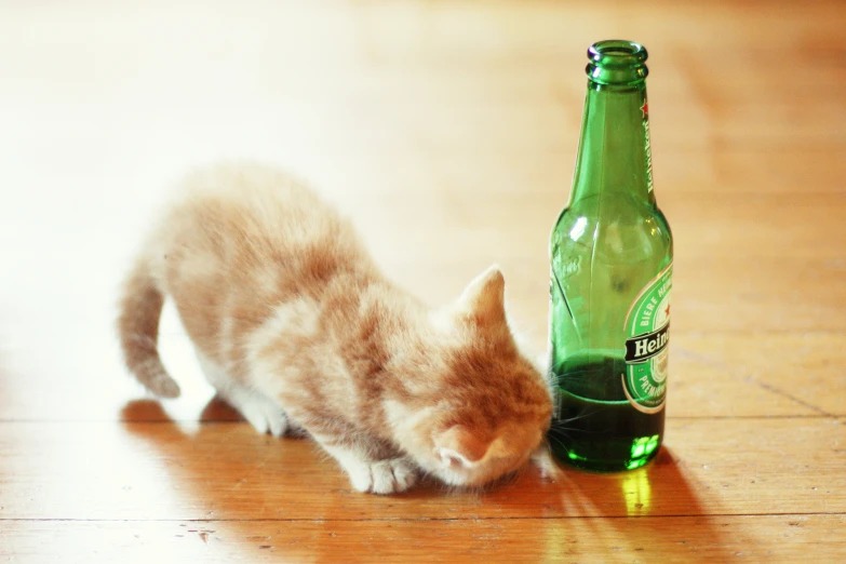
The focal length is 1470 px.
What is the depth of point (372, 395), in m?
0.770
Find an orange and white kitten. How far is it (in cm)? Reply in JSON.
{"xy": [333, 336], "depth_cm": 78.3}
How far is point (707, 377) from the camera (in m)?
0.877
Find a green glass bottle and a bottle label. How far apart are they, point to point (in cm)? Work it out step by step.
Green glass bottle: pixel (609, 278), depth ~ 76.5 cm
Bottle label: pixel (648, 345), depth ~ 76.2 cm
Difference across the image ~ 4.0 cm
Depth difference = 76.5 - 76.2 = 0.3 cm
Straight-line distance = sqrt(difference across the image**2 + depth difference**2) = sqrt(4.0**2 + 0.3**2) = 4.0 cm
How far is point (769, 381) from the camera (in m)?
0.869
